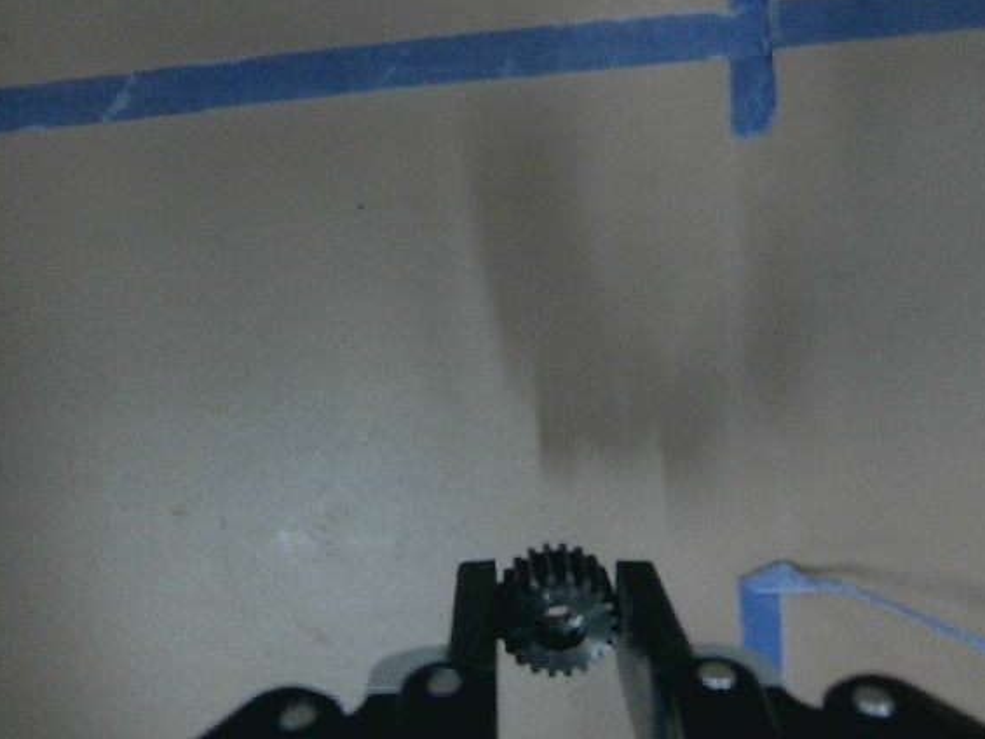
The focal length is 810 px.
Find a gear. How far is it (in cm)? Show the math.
Location: (560, 612)
Edges: (551, 547), (564, 674)
Size in pixels = √((564 − 551)² + (674 − 547)²) = 128 px
True size ≈ 2.3 cm
Depth = focal length × true size ÷ size in pixels = 810 × 2.3 ÷ 128 = 14.6 cm
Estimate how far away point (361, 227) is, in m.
0.18
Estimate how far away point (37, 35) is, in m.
0.18
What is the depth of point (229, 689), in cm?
21.0
